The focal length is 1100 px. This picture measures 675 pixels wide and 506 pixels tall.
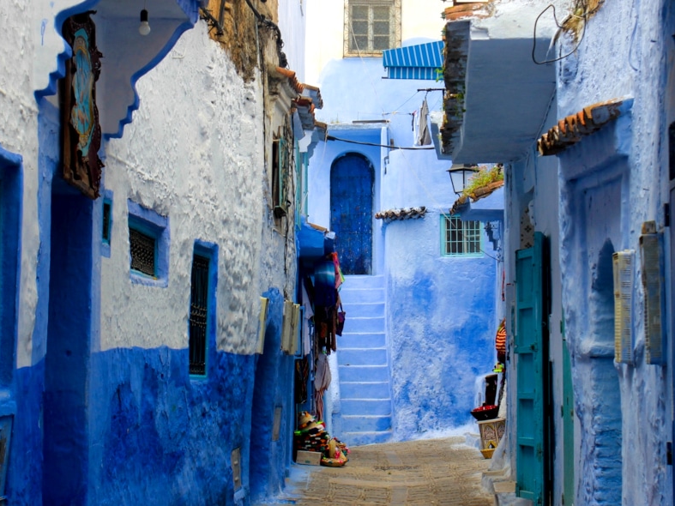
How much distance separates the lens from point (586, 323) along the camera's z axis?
7917mm

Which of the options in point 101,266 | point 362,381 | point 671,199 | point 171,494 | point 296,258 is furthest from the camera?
point 362,381

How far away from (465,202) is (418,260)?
7.95 meters

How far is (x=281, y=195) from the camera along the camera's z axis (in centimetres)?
1431

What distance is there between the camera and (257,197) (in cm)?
1242

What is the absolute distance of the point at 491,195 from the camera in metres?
16.5

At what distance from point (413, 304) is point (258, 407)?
11.1 meters

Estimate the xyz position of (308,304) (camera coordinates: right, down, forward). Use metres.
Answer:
(-0.51, 0.90, 19.15)

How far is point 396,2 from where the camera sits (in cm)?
2748

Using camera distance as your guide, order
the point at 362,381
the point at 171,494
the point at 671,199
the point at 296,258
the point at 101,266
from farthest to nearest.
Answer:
the point at 362,381
the point at 296,258
the point at 171,494
the point at 101,266
the point at 671,199

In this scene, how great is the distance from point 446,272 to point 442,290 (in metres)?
0.42

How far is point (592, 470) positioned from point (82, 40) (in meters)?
4.50

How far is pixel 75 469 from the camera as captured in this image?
727cm

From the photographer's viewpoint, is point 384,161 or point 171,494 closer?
point 171,494

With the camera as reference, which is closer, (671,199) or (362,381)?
(671,199)

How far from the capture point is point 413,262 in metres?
24.8

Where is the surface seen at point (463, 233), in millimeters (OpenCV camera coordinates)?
(2867, -439, 24923)

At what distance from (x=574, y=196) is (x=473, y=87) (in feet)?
5.39

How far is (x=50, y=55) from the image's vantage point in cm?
618

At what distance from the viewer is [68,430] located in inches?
289

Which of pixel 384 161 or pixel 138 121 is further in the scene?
pixel 384 161

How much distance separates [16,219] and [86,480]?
2.16 m

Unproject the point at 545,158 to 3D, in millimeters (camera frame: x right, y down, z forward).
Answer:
(2023, -924, 10661)
